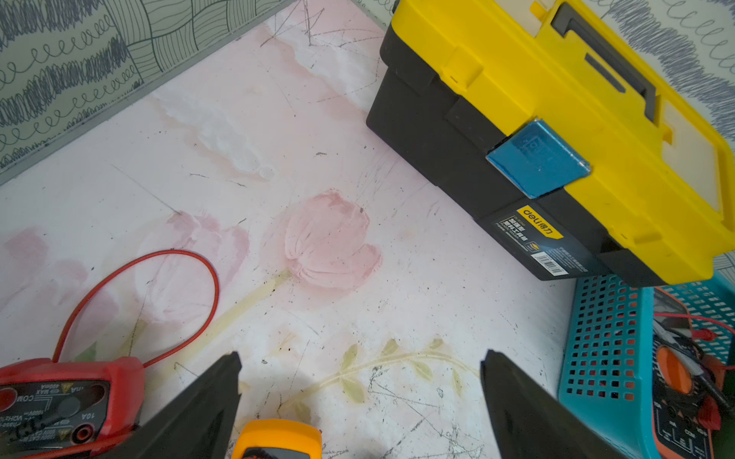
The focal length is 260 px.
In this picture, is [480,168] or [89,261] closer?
[89,261]

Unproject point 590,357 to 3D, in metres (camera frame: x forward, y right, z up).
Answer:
(0.299, 0.264, -0.146)

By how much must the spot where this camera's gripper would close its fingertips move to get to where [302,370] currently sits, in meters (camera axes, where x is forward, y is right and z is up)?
(0.147, -0.057, -0.079)

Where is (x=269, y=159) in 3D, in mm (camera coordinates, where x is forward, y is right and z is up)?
(299, -108, 69)

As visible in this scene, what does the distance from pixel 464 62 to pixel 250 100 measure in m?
0.244

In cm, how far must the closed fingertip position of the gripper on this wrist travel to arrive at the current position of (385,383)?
19.5

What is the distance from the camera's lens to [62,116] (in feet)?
0.896

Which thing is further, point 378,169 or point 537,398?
point 378,169

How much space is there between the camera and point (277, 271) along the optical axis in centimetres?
26.3

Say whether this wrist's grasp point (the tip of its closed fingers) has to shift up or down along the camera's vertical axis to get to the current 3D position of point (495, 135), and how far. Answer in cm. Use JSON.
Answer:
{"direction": "up", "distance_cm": 12.7}

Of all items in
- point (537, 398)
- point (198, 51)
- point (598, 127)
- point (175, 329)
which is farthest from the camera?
point (198, 51)

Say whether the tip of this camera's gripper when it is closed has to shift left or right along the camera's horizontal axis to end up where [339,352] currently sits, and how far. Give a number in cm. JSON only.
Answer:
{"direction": "left", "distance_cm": 2.3}

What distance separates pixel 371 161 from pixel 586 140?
216 millimetres

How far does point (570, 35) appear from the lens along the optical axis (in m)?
0.232

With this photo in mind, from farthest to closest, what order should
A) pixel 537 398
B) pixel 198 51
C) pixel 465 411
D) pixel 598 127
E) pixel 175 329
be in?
pixel 198 51 → pixel 465 411 → pixel 175 329 → pixel 598 127 → pixel 537 398

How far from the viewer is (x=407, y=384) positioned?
0.267m

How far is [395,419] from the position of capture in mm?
253

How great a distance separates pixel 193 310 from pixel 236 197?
4.31 inches

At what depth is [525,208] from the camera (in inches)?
11.54

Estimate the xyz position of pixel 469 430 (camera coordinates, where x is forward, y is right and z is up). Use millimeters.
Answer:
(271, 113, -204)

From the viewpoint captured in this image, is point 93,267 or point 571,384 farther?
point 571,384

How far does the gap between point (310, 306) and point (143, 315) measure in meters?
0.140

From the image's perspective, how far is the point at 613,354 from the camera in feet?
0.904

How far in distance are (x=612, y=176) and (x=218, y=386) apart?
11.85 inches

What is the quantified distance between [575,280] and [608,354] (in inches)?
5.32

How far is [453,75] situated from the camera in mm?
227

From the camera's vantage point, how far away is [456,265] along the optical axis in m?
0.331
